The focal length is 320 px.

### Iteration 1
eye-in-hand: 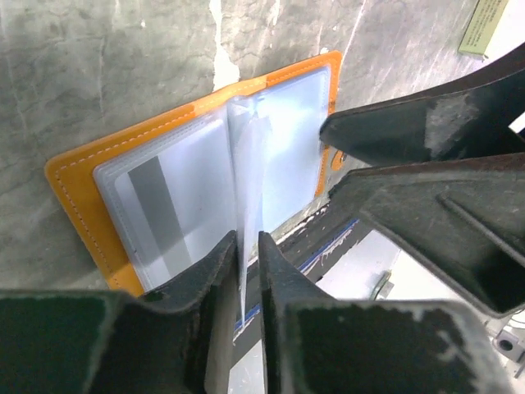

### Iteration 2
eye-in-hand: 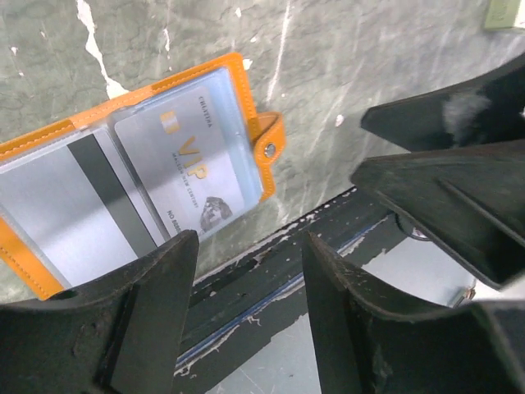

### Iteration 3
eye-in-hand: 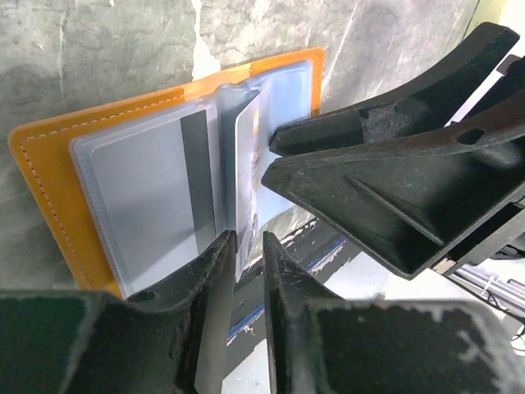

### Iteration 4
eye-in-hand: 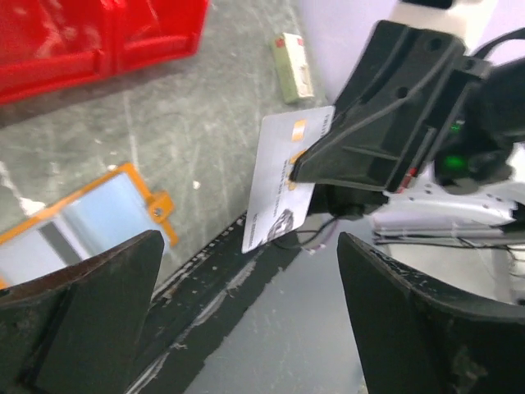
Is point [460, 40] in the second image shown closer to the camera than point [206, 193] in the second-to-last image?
No

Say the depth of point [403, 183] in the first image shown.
10.8 centimeters

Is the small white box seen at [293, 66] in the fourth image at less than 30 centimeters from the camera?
No

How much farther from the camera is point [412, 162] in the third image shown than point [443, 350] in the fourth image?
6.5 centimeters

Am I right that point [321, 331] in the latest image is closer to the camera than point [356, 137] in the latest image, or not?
No

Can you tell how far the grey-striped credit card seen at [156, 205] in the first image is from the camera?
13.3 centimeters

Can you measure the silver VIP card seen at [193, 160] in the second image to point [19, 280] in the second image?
11.0 centimeters

